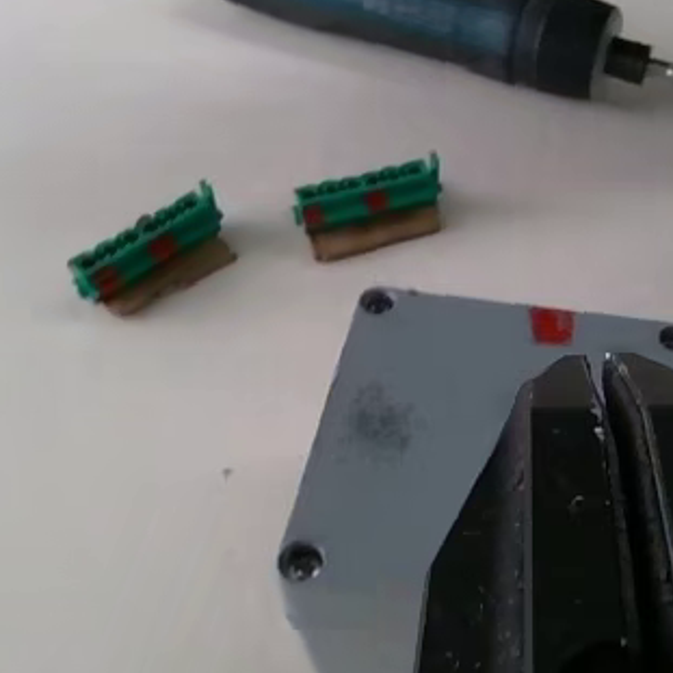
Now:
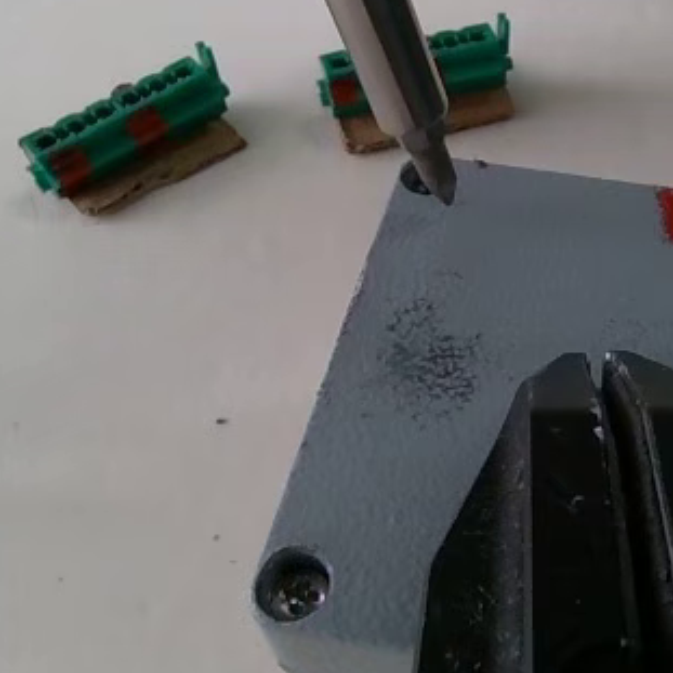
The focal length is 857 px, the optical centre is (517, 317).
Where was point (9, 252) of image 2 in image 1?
[60, 347]
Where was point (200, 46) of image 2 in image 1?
[202, 183]
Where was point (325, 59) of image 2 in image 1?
[298, 191]
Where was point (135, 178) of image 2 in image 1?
[153, 287]
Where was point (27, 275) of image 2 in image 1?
[75, 365]
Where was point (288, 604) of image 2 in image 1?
[297, 574]
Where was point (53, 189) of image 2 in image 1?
[91, 297]
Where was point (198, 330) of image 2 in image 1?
[207, 404]
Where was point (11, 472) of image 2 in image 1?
[76, 513]
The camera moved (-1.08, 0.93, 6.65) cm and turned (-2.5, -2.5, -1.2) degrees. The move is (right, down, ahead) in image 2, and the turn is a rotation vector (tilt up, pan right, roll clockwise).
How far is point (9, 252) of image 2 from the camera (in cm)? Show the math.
Same point in image 1: (60, 347)
Lens distortion: too large to triangulate
Estimated depth ≈ 18.6 cm
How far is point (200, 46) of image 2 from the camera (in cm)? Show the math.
Same point in image 1: (202, 183)
Lens distortion: small
With the camera's turn undone = (202, 183) rotated by (2.5, 2.5, 1.2) degrees = (245, 141)
Parallax in y = 141 − 46 = 95 px
Pixels from centre = 141 − 317 = -176 px
Depth = (focal length × move down − pixels from centre × move ahead) / parallax = (857 × 0.93 − (-176) × 6.65) / 95 = (797.01 − (-1170.4)) / 95 = 1967.41 / 95 = 20.7 cm
